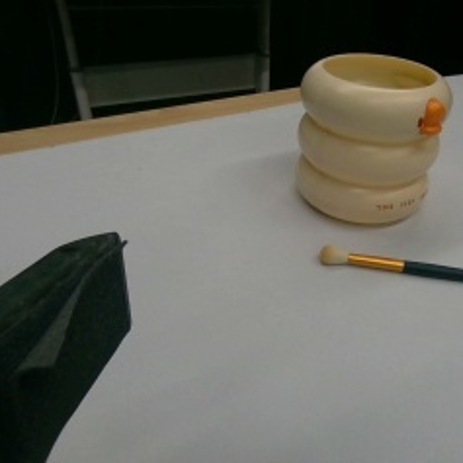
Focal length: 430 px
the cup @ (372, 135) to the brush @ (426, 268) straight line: 9 centimetres
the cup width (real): 9 centimetres
